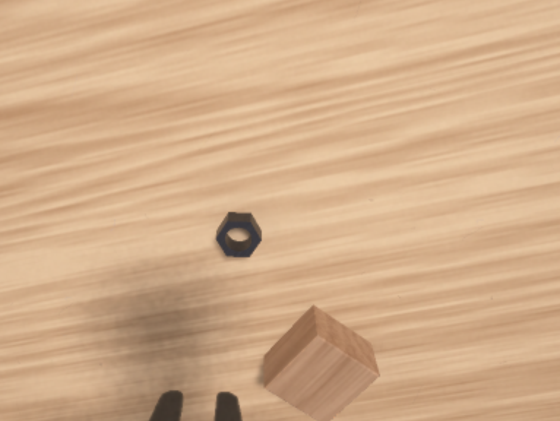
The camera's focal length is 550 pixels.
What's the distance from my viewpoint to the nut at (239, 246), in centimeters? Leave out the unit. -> 26.8
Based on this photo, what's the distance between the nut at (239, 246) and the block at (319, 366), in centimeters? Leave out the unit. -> 7.1
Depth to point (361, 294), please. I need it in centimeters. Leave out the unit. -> 28.8
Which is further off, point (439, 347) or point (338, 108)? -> point (439, 347)
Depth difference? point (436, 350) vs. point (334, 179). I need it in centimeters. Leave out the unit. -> 4.4
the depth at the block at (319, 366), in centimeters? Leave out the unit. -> 27.3
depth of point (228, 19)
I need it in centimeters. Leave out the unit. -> 22.8
